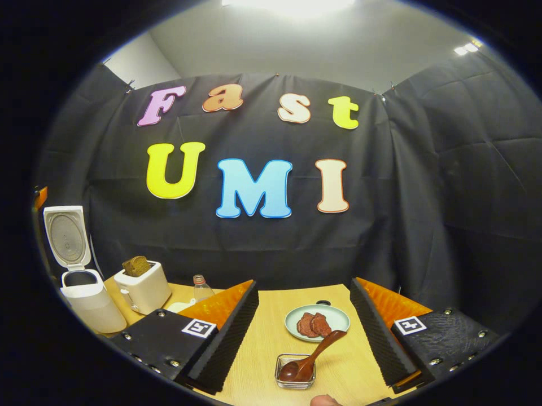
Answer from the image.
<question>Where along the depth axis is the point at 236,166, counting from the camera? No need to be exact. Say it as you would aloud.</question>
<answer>Eighty-one centimetres</answer>
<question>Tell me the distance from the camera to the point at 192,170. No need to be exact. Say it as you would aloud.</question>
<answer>Seventy-nine centimetres</answer>
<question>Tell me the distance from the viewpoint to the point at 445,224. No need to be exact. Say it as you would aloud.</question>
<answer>Fifty centimetres</answer>
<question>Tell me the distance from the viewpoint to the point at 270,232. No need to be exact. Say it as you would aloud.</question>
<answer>Eighty centimetres</answer>
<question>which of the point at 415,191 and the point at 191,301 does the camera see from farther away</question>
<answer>The point at 415,191</answer>
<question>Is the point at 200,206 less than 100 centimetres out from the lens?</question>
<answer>Yep</answer>
